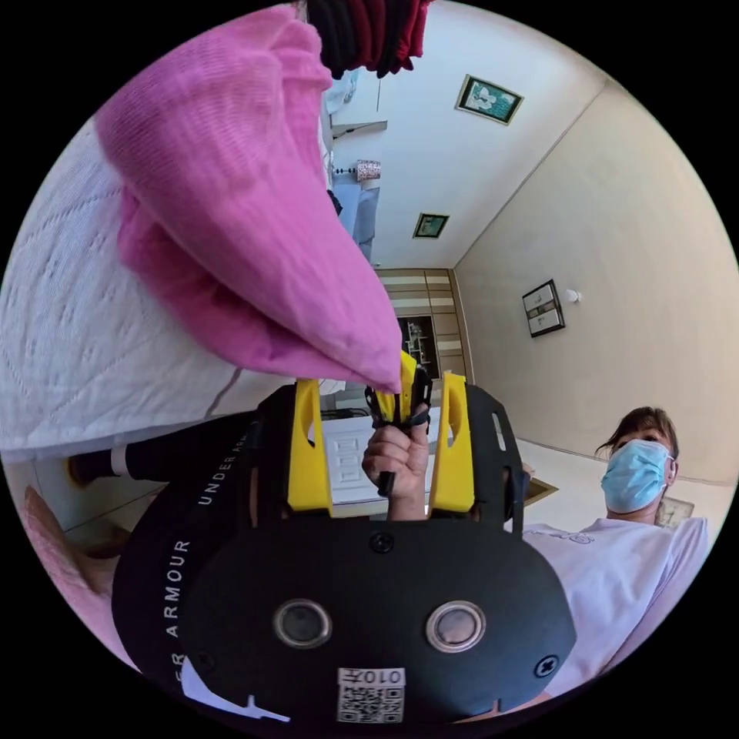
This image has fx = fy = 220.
The camera sees the spot at pixel [531, 280] at a depth of 2.07 metres.
The spot at pixel [288, 457] has a depth from the camera of 0.07 metres.
The spot at pixel [414, 340] has a depth from the camera of 4.22 metres.
Out of the spot at pixel [517, 292] and the spot at pixel [456, 239], closest to the camera is the spot at pixel [517, 292].
The distance from the camera to the spot at pixel [487, 230] minus the distance to the spot at pixel [319, 458] comes out to 2.61 metres.
